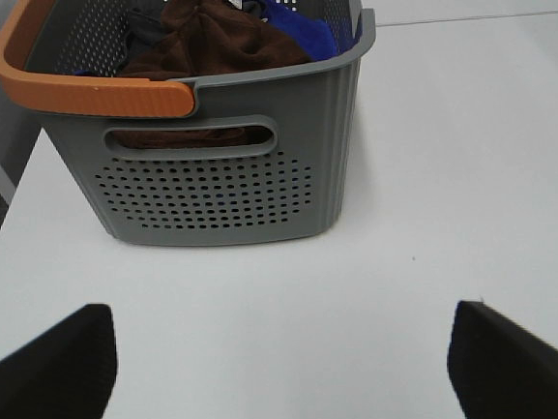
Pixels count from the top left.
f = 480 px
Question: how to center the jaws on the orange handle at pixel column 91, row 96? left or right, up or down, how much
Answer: 11.6 cm left; 3.3 cm up

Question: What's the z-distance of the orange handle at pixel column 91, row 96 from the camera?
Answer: About 30.0 cm

